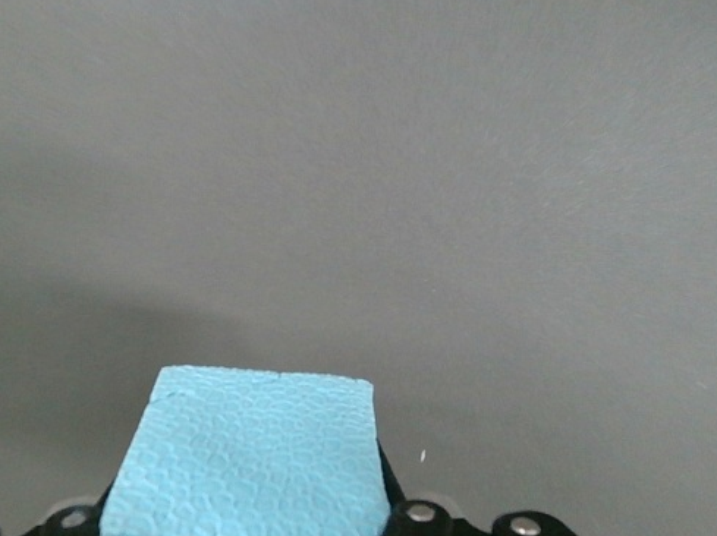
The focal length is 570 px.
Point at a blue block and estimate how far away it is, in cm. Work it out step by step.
Location: (249, 460)
Opposite edges: (134, 435), (388, 509)
Size in the image = sqrt((388 - 134)**2 + (509 - 435)**2) = 265 px
Real size ~ 5.8 cm
Distance = focal length * real size / size in the image = 570 * 5.8 / 265 = 12.5 cm
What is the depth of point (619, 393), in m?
0.270
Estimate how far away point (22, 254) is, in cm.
25.1
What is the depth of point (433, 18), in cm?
23.5
